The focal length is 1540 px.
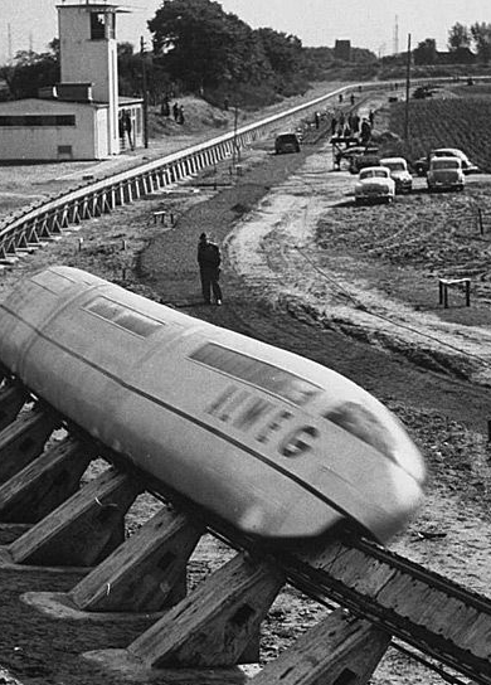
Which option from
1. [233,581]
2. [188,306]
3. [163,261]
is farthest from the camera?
[163,261]

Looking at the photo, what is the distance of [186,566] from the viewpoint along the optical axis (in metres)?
16.6

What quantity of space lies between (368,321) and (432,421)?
921 cm

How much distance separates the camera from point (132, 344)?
19.4 metres

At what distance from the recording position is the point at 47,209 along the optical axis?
50.0 metres

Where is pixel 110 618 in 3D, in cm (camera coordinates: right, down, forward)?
(-140, 285, 1581)

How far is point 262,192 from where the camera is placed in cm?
6407

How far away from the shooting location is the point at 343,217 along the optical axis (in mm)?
53284

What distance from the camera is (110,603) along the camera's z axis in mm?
15903

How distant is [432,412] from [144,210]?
34.7m

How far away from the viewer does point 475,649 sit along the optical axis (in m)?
11.5

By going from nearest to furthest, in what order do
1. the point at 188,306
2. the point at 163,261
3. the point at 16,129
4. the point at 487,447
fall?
the point at 487,447 < the point at 188,306 < the point at 163,261 < the point at 16,129

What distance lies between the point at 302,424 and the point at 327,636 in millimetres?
2885

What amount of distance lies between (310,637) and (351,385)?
3.88 metres

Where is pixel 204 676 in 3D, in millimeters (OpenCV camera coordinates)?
(-370, 3029, 13896)

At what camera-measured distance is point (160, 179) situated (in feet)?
224

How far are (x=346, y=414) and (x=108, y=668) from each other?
10.9 feet

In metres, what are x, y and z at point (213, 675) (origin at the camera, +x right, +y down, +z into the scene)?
(-0.29, 3.03, 13.96)

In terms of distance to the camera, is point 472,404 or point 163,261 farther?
point 163,261

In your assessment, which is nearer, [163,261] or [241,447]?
[241,447]

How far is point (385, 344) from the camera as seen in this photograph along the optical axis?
2978 cm

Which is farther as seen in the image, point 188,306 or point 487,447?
point 188,306

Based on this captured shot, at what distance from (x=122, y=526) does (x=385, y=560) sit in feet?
18.7
